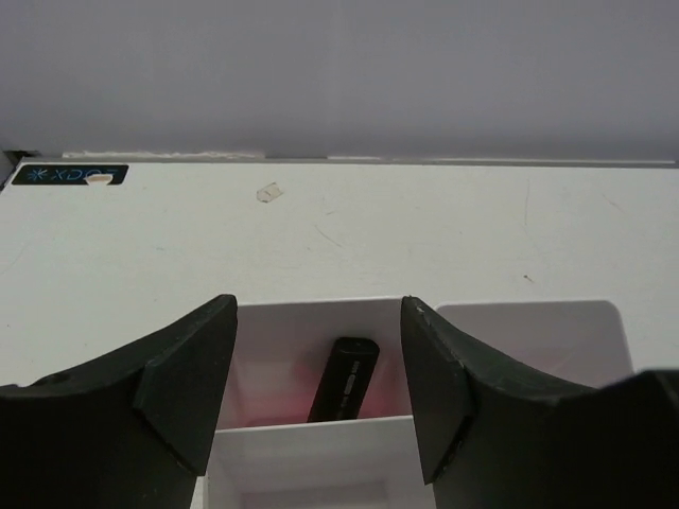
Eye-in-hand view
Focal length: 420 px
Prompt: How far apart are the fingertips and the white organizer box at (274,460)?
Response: 9.5cm

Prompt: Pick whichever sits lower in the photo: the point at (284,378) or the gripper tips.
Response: the point at (284,378)

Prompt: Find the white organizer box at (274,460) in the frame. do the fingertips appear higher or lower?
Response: higher

